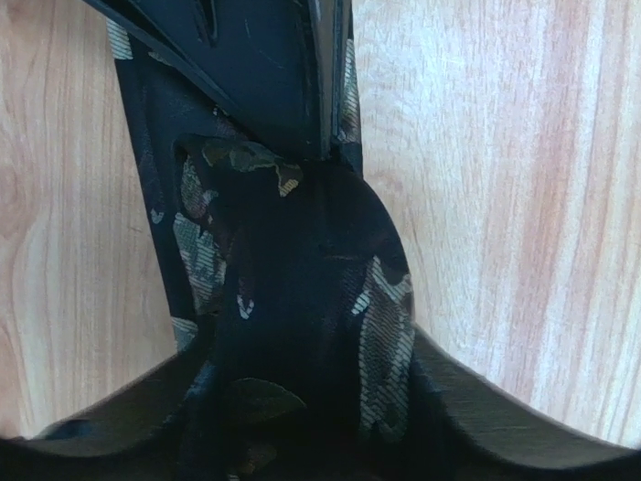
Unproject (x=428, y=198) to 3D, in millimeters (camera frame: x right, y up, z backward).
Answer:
(27, 10, -151)

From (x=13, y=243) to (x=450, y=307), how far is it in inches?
4.56

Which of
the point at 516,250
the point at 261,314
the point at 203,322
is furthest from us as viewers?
the point at 516,250

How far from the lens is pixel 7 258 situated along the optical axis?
156 mm

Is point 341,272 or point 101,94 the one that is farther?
point 101,94

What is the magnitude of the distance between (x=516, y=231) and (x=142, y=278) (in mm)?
98

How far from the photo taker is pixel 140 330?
15.7 centimetres

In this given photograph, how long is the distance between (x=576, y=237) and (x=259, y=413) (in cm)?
9.5

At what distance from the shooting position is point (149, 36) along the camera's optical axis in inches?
4.43

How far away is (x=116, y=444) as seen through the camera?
6.8 cm

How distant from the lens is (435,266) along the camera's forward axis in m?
0.153

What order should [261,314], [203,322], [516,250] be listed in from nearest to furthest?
1. [261,314]
2. [203,322]
3. [516,250]

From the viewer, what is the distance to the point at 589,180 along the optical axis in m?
0.150

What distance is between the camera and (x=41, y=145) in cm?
15.2

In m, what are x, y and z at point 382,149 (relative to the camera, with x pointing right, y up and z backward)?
(0.016, 0.023, -0.149)

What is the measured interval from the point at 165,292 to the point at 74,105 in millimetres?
53

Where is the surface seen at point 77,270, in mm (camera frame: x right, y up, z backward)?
(-64, -8, -155)

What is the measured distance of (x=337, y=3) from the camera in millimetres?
115

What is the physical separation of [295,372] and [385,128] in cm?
7.2

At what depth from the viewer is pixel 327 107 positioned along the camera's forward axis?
0.123 m

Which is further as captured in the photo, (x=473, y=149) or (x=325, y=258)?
(x=473, y=149)

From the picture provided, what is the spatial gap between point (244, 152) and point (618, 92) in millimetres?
95

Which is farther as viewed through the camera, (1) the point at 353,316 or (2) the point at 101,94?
(2) the point at 101,94
